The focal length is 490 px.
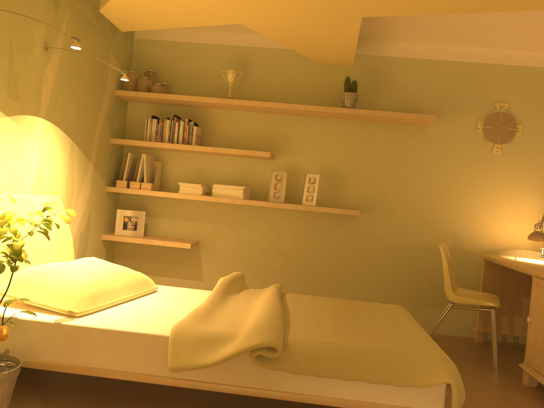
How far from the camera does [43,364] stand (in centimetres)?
215

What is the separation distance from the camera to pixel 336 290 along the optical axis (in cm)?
423

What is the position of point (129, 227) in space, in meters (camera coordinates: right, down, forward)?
(-1.20, 0.20, 4.15)

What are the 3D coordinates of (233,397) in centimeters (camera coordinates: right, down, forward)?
(-19, 97, 247)

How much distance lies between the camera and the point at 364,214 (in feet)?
13.8

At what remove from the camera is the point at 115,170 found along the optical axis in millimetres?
4227

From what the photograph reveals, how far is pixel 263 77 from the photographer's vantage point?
427 cm

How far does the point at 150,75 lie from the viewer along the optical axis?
13.7 feet

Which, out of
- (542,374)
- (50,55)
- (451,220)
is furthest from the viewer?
(451,220)

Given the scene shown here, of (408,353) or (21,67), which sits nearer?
(408,353)

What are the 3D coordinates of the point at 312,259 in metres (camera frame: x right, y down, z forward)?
(0.35, 0.47, 4.24)

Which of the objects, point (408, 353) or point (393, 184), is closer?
point (408, 353)

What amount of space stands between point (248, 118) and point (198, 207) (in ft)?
2.92

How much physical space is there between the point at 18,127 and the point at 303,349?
202cm

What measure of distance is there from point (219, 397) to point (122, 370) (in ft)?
1.85

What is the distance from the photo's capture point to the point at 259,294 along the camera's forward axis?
297 cm

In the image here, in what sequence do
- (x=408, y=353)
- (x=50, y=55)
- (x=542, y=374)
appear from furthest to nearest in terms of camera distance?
(x=50, y=55)
(x=542, y=374)
(x=408, y=353)

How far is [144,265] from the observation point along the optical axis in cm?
436

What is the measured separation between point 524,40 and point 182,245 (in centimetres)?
312

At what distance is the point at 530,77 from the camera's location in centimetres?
410

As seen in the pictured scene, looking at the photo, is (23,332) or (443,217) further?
(443,217)

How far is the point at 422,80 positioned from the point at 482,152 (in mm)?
788

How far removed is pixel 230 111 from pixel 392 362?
2836mm
